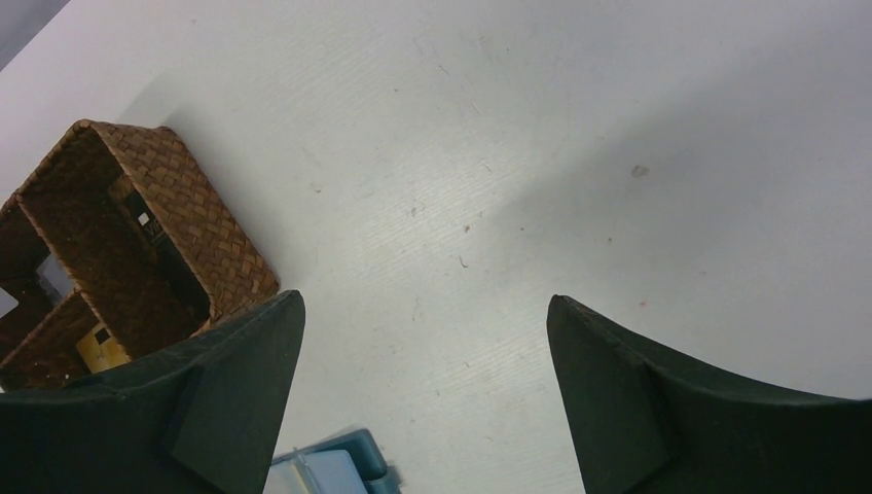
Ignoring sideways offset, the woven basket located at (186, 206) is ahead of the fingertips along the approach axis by 17.6 cm.
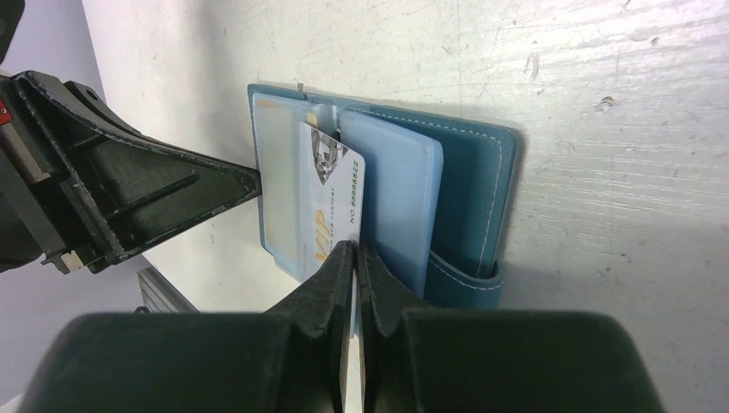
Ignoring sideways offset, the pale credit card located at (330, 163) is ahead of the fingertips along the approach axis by 2.6 cm.
